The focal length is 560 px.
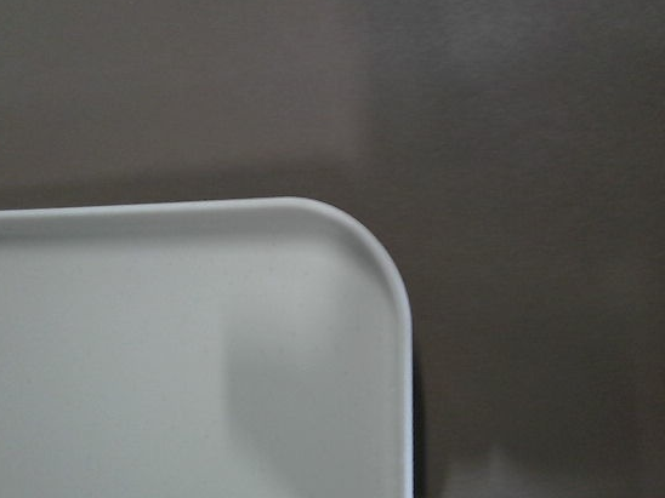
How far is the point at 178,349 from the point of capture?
19.5 centimetres

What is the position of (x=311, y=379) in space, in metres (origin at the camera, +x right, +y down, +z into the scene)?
(-0.007, 0.042, 0.180)

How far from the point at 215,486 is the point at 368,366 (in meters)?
0.07

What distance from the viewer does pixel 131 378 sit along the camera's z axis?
0.658 ft

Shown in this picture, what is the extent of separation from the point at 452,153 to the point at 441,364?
67mm

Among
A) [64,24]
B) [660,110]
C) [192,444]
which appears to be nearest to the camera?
[660,110]

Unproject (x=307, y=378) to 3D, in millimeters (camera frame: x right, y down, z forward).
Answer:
(-8, 42, 180)

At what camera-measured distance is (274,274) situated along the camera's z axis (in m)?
0.19

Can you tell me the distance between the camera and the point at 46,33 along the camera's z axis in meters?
0.22

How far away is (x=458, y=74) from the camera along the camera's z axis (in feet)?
0.57

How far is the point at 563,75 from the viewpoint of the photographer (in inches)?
6.54

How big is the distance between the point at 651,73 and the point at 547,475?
0.404 feet

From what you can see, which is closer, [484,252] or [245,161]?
[484,252]

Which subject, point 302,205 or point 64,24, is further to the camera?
point 64,24

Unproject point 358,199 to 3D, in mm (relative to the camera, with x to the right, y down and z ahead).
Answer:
(9, -16, 184)

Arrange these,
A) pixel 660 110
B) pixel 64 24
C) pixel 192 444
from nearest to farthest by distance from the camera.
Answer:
pixel 660 110, pixel 192 444, pixel 64 24

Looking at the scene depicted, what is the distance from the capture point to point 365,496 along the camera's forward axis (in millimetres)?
172

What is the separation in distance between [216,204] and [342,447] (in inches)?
3.45

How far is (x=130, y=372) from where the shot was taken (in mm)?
201

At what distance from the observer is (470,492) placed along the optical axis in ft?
0.57

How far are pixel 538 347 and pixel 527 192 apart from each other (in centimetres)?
4.7

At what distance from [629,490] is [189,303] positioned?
15.0 centimetres
